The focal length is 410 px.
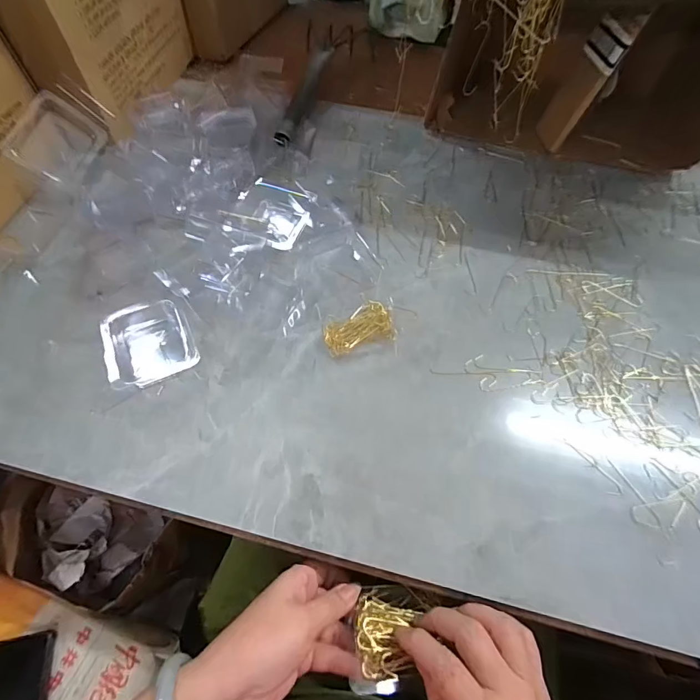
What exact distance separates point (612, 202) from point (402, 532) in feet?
1.621

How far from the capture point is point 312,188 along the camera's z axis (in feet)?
1.682

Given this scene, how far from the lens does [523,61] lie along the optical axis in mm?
375

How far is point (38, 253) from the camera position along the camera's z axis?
462mm

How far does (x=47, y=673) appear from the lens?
1.596 feet

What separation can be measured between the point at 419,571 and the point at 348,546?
56 mm

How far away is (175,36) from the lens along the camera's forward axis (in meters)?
0.647

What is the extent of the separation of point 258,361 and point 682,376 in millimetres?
411

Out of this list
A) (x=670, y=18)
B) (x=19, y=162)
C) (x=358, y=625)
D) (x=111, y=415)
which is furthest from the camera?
(x=670, y=18)

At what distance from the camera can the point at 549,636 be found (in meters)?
0.484

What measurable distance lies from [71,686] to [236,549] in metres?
0.248

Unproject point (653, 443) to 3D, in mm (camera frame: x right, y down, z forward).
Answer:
(269, 83, 365)

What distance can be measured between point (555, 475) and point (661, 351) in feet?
0.609

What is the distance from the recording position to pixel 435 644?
276 millimetres

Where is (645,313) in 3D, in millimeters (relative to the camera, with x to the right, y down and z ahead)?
(316, -39, 440)

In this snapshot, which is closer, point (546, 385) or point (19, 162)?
point (546, 385)

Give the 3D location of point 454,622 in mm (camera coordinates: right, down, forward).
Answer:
(71, 185, 280)

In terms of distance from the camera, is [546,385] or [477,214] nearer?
[546,385]

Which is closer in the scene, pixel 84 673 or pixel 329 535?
pixel 329 535

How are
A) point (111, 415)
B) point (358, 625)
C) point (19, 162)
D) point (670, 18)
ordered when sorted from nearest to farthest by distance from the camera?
point (358, 625)
point (111, 415)
point (19, 162)
point (670, 18)

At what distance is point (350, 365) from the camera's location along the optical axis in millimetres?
393

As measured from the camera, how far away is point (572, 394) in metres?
0.386

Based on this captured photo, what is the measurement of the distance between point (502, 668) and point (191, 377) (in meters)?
0.327
